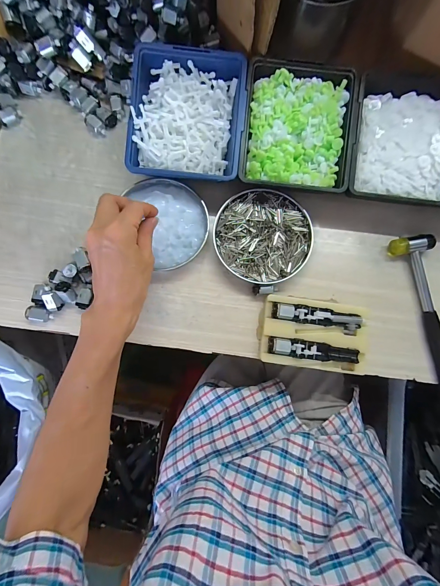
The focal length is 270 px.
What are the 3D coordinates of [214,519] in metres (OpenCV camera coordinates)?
(-0.006, 0.218, 0.257)

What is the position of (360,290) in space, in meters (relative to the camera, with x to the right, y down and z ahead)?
(0.204, -0.004, 0.385)

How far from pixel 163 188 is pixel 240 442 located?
0.385 meters

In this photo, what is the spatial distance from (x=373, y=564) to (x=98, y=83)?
0.677m

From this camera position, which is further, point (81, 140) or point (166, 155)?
point (81, 140)

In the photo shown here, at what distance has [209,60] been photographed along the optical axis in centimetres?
35.0

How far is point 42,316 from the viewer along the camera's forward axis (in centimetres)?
35.0

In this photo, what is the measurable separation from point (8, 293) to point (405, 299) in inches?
21.91

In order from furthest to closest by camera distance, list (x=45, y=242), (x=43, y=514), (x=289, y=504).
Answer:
(x=45, y=242) → (x=289, y=504) → (x=43, y=514)

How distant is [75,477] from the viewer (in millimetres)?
249

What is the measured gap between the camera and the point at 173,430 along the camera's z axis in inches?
18.05

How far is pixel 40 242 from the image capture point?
1.234ft

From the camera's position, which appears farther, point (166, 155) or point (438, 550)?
point (438, 550)

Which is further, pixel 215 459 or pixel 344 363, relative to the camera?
pixel 215 459

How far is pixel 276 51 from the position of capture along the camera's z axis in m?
0.409

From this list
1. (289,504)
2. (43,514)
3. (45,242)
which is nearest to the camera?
(43,514)

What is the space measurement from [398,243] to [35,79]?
1.901ft

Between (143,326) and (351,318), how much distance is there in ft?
0.907

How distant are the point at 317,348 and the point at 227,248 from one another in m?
0.180

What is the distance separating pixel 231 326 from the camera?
370 mm

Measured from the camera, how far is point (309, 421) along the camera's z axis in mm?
415

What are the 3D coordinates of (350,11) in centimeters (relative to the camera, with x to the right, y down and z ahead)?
(18.4, -39.8, 37.7)

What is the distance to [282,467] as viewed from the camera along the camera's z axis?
1.109ft
